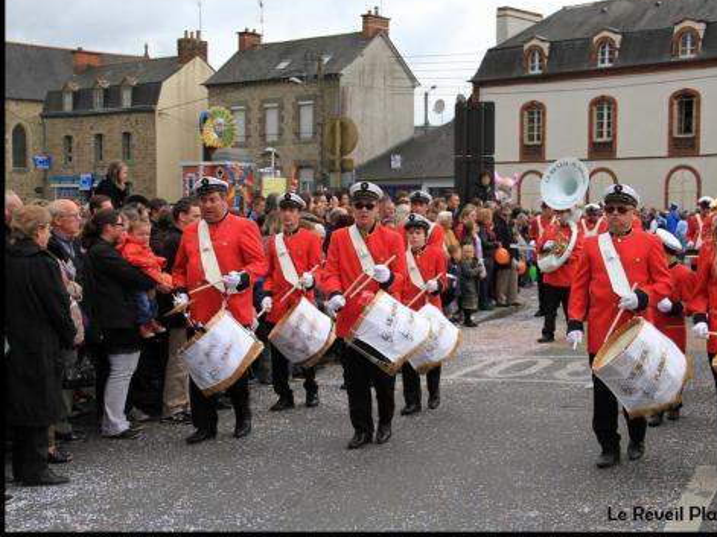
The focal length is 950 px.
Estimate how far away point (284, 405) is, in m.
8.727
